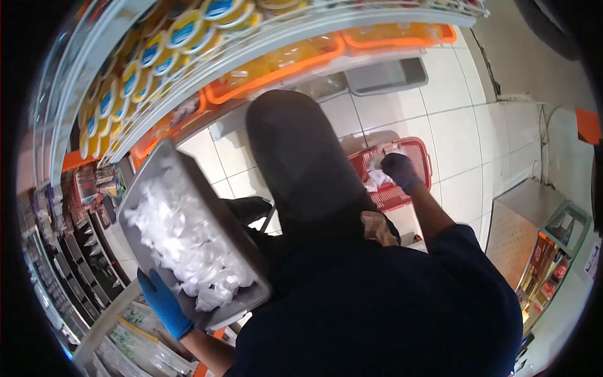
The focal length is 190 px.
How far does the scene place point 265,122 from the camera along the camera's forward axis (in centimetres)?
35.3

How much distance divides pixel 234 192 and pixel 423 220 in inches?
37.33

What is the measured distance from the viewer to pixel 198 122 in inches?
17.59

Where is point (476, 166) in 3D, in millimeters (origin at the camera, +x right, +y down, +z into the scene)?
(1061, -140, 903)

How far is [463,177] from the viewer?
3.077 ft

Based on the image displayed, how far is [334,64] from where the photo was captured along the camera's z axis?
43.0cm

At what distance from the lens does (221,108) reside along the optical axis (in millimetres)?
461

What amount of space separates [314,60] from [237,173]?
807 mm

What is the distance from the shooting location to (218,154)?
3.204 ft

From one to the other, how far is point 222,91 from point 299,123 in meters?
0.216

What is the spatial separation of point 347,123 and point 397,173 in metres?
0.451

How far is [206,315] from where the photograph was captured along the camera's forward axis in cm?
36.3

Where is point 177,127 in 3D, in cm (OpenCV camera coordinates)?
(-33.7, -15.2, 37.7)

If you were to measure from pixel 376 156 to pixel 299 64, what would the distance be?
1.426 ft

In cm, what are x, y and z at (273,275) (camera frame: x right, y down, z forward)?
(-9.6, 21.3, 43.5)

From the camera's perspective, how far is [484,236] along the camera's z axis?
3.316ft

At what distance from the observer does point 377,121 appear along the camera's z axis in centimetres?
89.6
